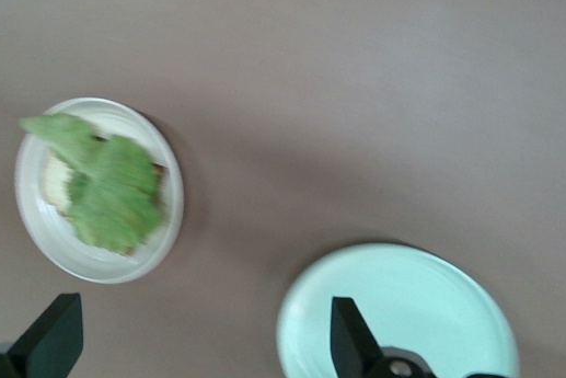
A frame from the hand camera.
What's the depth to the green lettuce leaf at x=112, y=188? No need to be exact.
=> around 17 inches
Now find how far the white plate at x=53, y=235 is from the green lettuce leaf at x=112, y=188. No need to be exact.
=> around 4 inches
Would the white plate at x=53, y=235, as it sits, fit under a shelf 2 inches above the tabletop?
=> yes
